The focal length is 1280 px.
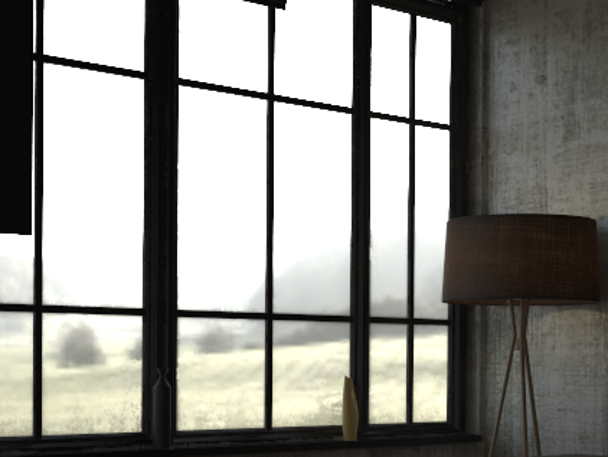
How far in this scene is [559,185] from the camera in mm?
6474

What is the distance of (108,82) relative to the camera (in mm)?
5619

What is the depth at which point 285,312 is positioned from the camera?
241 inches

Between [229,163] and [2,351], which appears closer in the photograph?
[2,351]

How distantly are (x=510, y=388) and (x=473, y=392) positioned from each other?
0.24m

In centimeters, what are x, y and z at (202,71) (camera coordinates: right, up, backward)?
(-46, 71, -592)

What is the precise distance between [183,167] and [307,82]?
85 cm

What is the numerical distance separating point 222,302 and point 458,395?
5.16ft

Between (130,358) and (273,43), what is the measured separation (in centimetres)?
167

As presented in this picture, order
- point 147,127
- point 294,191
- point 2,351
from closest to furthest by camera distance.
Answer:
1. point 2,351
2. point 147,127
3. point 294,191

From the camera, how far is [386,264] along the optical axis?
6.53 metres

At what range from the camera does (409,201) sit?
6660mm

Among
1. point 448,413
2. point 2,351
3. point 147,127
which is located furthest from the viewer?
point 448,413

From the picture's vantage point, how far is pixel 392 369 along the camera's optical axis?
21.4 feet

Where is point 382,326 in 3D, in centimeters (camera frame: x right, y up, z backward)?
(40, -50, -649)

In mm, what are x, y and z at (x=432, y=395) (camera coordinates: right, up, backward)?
(680, -879, -6670)

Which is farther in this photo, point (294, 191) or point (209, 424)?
point (294, 191)

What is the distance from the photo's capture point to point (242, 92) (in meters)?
6.05

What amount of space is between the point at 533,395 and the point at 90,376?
83.4 inches

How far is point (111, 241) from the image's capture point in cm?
556

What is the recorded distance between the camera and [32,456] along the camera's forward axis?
5.08 metres

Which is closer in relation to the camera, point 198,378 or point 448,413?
point 198,378

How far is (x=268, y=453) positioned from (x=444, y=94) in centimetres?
221
